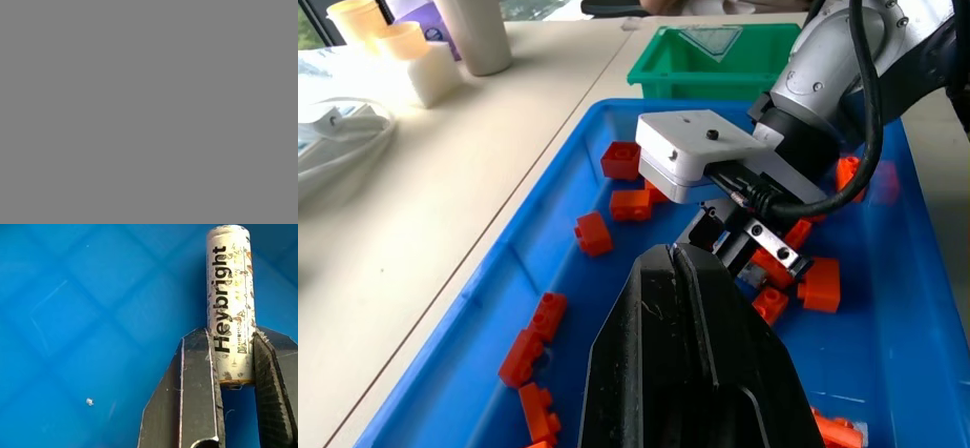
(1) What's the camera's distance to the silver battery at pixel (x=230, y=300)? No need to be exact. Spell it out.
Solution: Four inches
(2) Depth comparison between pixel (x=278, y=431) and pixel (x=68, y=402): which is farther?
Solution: Pixel (x=68, y=402)
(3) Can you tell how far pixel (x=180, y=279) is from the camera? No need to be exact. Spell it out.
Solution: Five inches
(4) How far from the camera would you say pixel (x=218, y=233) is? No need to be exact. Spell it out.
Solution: Four inches
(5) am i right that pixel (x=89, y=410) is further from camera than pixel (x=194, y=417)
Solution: Yes
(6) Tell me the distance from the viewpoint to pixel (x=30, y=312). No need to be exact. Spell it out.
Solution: Five inches
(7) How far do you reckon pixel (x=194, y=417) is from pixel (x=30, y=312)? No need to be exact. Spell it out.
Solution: Three inches
